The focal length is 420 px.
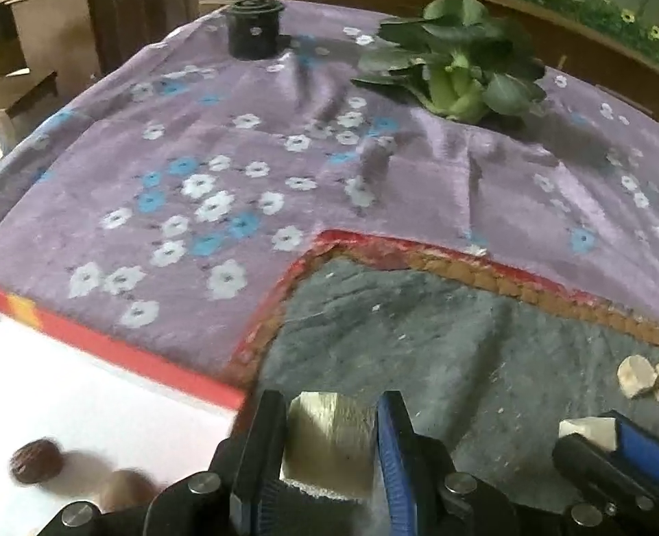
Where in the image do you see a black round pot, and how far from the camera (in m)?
(254,29), 0.404 m

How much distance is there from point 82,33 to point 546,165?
145.6 cm

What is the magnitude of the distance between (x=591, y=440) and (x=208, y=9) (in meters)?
1.46

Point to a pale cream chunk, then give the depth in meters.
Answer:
(327, 447), 0.113 meters

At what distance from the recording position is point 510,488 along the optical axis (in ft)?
0.55

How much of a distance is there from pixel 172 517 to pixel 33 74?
1.57 m

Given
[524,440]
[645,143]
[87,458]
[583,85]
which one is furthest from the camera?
[583,85]

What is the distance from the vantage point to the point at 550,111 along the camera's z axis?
42.8 cm

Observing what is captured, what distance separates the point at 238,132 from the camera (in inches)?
12.93

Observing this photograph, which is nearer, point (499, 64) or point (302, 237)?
point (302, 237)

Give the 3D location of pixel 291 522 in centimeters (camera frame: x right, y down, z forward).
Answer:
(-1.6, 10.4, 15.1)

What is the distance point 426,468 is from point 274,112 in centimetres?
33.2

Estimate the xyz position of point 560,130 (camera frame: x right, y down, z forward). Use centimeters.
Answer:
(25.4, -15.7, 40.1)

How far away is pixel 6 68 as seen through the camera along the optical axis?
1.38 m

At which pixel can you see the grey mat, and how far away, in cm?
(471,338), 21.3 cm

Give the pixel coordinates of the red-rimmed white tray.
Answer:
(94, 338)

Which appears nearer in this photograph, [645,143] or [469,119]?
[469,119]

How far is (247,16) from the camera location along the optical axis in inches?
15.41

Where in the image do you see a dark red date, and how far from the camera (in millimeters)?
(36, 461), 134 millimeters

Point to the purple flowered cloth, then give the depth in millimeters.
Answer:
(265,166), 303 millimeters

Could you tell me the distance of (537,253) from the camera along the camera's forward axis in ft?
0.88

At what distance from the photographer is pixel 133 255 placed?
24.2 cm

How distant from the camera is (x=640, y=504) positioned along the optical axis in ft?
0.31
